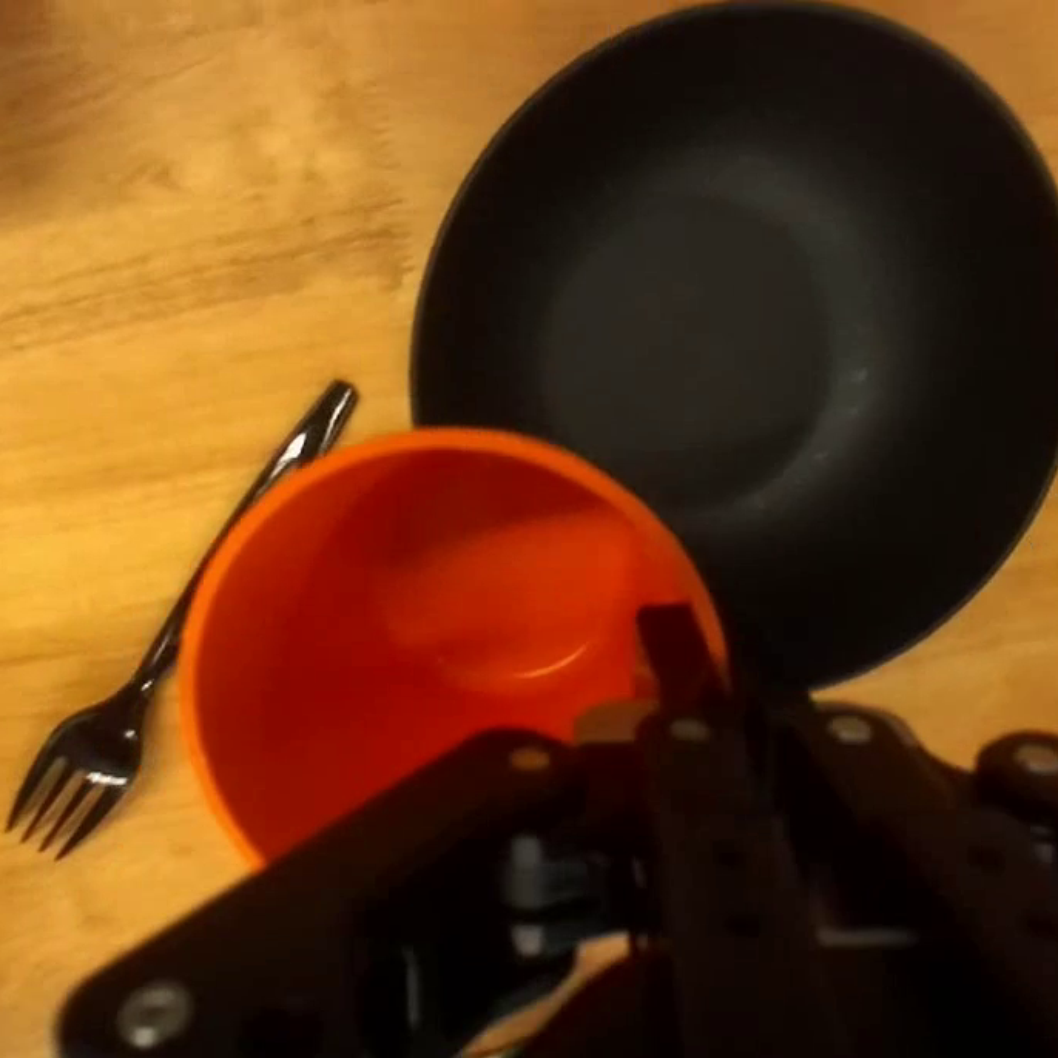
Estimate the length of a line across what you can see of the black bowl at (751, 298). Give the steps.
Physical span ≈ 16.2 cm
Opposite edges: (515, 115), (1040, 502)
Apparent span = √((1040 - 515)² + (502 - 115)²) = 652 px
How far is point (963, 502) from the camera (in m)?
0.305
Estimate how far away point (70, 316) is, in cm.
32.8
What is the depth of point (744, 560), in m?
0.342
